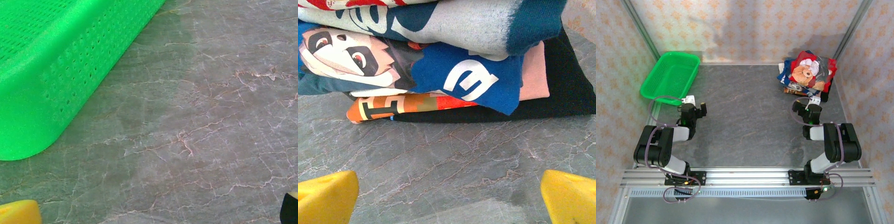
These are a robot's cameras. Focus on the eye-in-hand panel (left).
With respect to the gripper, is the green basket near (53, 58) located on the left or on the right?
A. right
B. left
B

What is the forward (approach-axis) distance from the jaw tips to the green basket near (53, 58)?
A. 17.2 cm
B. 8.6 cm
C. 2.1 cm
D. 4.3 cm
D

